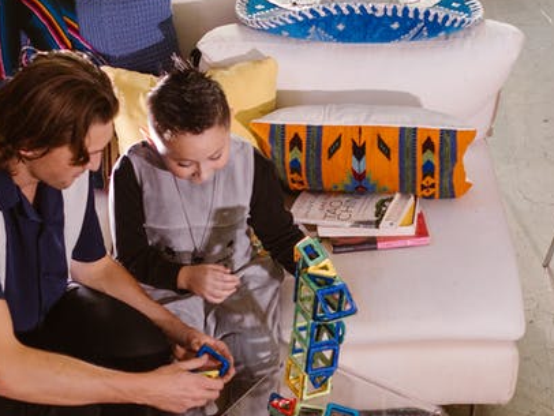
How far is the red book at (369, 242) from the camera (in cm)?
325.0
